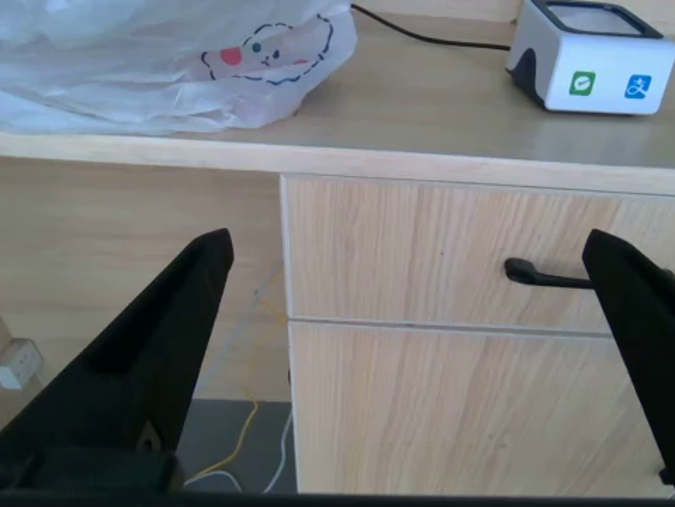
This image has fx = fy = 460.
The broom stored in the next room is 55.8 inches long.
(1) Which has the larger distance to the camera, the bag at (139, 64) or pixel (73, 337)?
Solution: pixel (73, 337)
(2) Depth of pixel (355, 402) from the viewer? A rough figure will do.
Solution: ~17in
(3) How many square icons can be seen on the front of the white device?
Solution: Two.
(4) Pixel (530, 375) is how far from the camera? A rough figure will do.
Solution: ~15in
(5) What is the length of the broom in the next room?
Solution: 55.8 inches.
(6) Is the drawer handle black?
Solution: Yes, it's black.
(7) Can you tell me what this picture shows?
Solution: A view between two black gripper fingers of a light wooden counter and cabinet, with a pale plastic bag and a small white device on top and some cables below.
